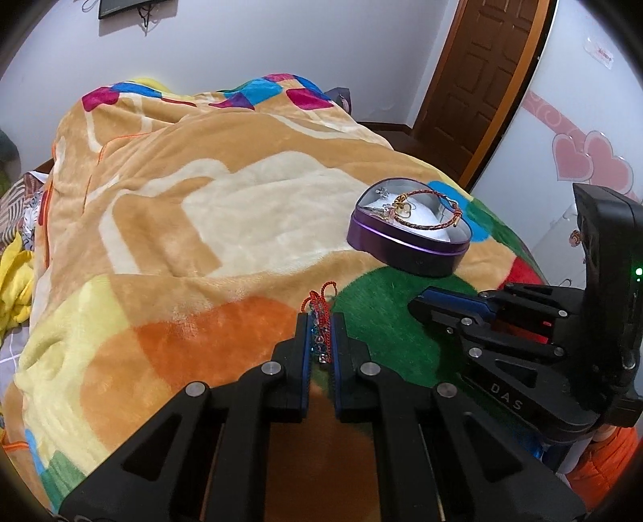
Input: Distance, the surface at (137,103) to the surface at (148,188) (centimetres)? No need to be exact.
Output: Just about 35 cm.
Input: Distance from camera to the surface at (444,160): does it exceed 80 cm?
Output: Yep
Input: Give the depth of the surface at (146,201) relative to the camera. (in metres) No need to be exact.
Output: I'd say 0.17 m.
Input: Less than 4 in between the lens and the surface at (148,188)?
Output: Nope
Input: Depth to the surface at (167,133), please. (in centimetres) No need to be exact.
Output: Depth: 23 cm.
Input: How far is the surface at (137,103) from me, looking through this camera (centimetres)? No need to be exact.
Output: About 32 cm from the camera.
